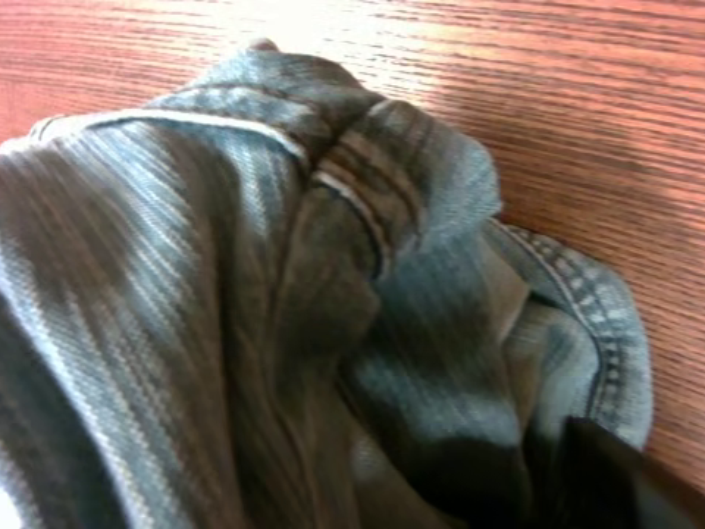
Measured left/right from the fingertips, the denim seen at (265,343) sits 1.9cm left.
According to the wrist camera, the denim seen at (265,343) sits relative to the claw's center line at 3.2cm up.
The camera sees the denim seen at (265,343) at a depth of 6.8cm.
